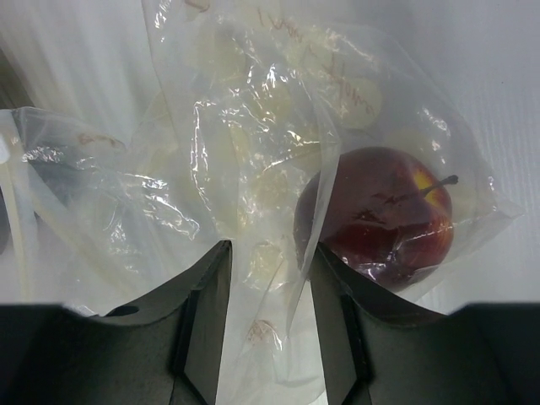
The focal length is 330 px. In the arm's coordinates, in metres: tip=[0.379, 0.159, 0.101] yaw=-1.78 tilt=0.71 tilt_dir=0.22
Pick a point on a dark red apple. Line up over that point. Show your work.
Dark red apple: pixel (380, 211)
Going straight down, the gripper lands at: (314, 204)
Error right in the image ≈ 0.045 m
Error up in the image ≈ 0.013 m (measured parallel to the ground, though from here the point appears below the landing spot)
Image right, in the arm's axes = (cos(yaw), sin(yaw)) = (cos(-1.78), sin(-1.78)) = (-0.208, -0.978)
Image up, in the arm's axes = (-sin(yaw), cos(yaw)) = (0.978, -0.208)
Move = error right · image right + error up · image up = 0.045 · (-0.208, -0.978) + 0.013 · (0.978, -0.208) = (0.003, -0.047) m
Goal = tip + move = (0.379, 0.159) + (0.003, -0.047) = (0.382, 0.112) m
Distance to move = √(0.003² + (-0.047)²) = 0.047 m
Already lined up (within 0.02 m)? 0.047 ≥ 0.02, so no
